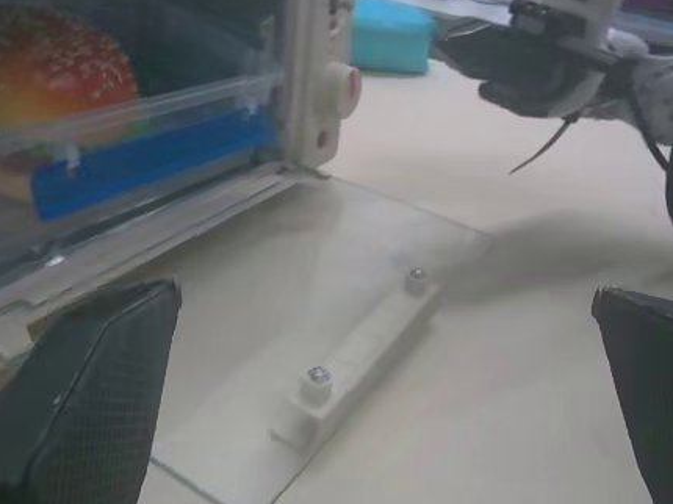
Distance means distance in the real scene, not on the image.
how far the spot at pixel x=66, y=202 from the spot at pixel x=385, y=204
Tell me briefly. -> roughly 0.239 m
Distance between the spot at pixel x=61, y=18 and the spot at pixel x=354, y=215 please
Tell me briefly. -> Roughly 0.220 m in a straight line.
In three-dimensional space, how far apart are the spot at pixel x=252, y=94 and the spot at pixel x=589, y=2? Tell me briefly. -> Roughly 0.201 m in a straight line.
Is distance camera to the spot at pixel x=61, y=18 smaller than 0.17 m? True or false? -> False.
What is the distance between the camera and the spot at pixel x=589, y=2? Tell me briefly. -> 0.341 m, roughly.
